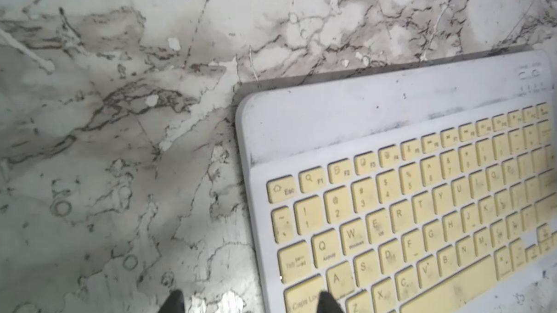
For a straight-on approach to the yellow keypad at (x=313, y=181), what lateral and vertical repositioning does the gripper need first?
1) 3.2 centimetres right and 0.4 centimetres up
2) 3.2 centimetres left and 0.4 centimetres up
1

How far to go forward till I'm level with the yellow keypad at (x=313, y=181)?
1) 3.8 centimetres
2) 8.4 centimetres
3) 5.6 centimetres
3

